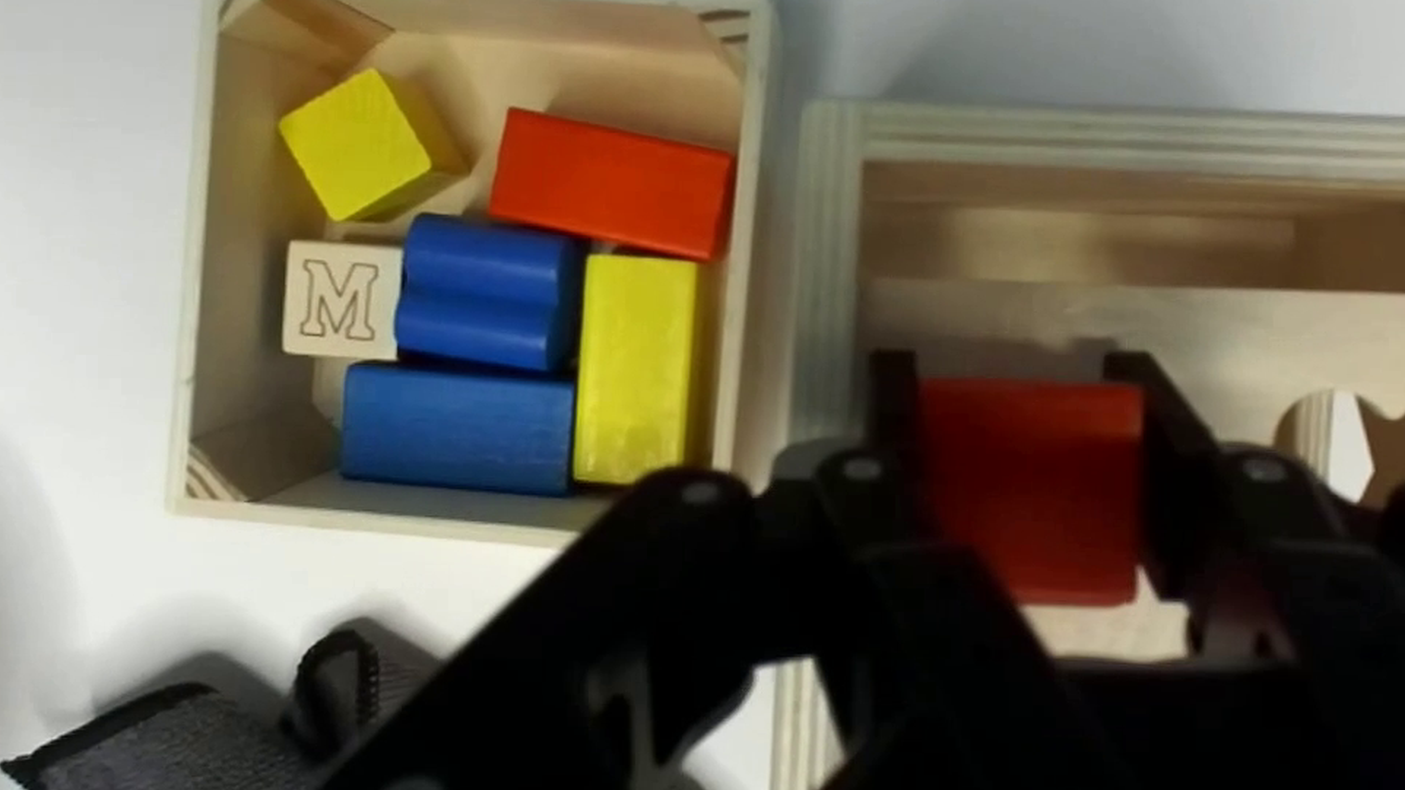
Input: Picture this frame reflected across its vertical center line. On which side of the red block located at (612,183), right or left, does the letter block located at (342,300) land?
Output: right
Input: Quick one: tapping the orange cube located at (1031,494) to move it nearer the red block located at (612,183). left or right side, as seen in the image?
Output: right
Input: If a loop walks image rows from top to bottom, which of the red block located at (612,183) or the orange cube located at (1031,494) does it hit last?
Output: the orange cube
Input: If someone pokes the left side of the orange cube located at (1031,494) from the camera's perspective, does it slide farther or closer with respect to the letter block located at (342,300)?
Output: farther
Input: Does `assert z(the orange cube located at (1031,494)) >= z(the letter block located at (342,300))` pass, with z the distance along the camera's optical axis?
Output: no
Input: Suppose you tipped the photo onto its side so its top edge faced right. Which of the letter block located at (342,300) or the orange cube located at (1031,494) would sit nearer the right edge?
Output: the letter block
